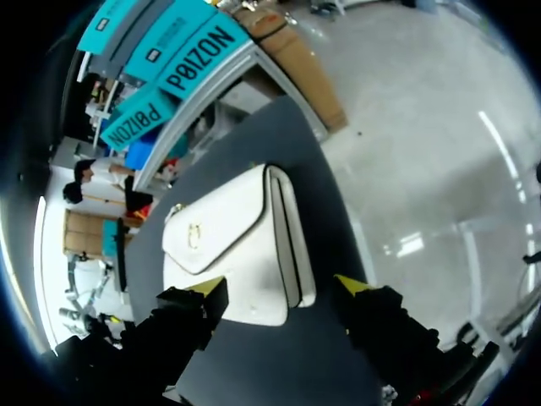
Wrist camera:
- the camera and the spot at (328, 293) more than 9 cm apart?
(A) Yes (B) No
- A
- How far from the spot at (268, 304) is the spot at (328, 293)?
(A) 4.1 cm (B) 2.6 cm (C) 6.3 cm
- C
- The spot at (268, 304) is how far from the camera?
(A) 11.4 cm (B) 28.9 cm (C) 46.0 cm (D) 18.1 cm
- A
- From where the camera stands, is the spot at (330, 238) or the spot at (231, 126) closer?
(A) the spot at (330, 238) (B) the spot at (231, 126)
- A
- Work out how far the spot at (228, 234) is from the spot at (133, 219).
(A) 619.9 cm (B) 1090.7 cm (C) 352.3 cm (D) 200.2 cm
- C
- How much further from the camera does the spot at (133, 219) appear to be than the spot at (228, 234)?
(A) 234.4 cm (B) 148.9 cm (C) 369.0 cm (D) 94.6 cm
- A
